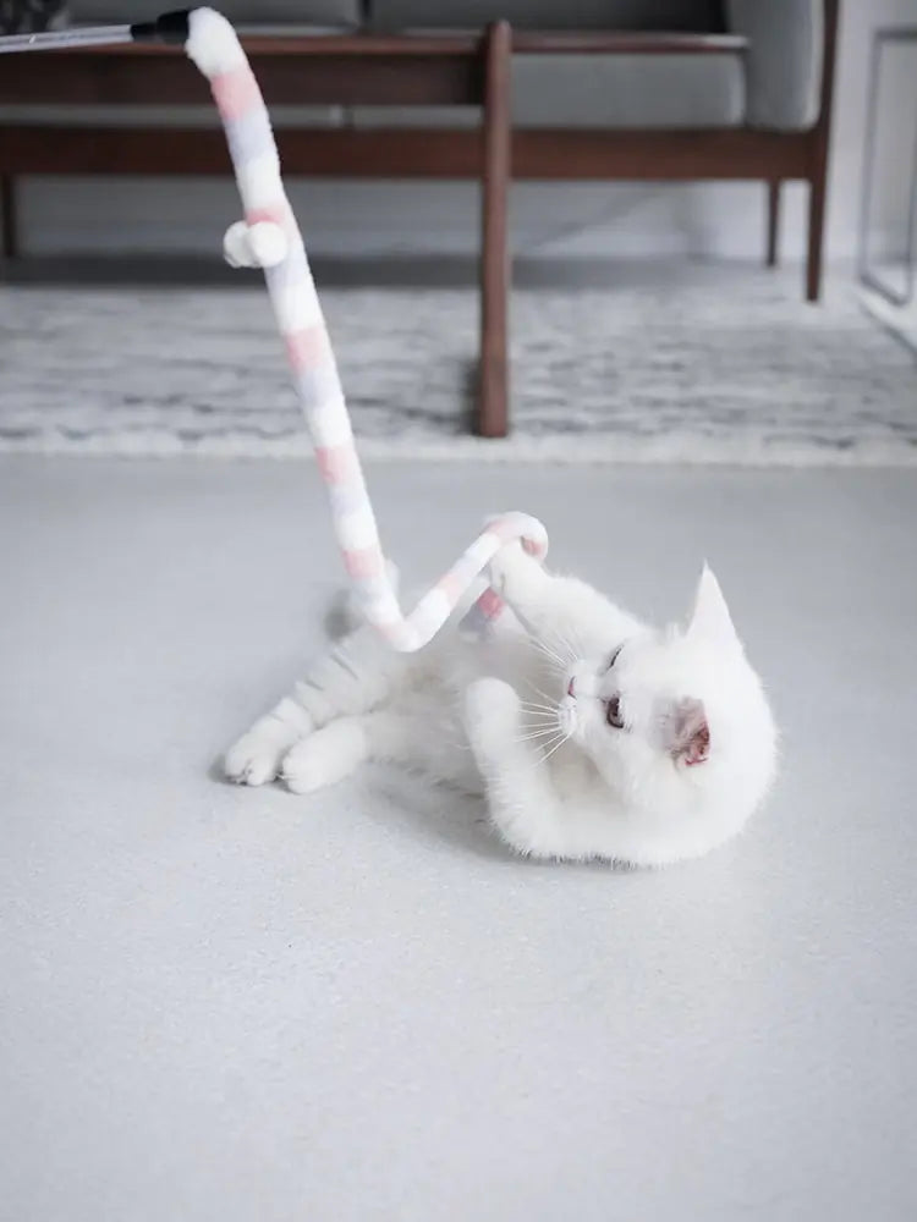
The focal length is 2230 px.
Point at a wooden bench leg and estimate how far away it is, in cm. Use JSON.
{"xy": [497, 237], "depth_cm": 249.0}
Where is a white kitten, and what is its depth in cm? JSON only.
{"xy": [548, 721], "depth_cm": 155.5}
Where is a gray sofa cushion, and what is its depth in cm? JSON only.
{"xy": [597, 95], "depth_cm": 339.9}
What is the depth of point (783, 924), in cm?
149.7
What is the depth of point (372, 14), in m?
3.799
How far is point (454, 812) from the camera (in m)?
1.631
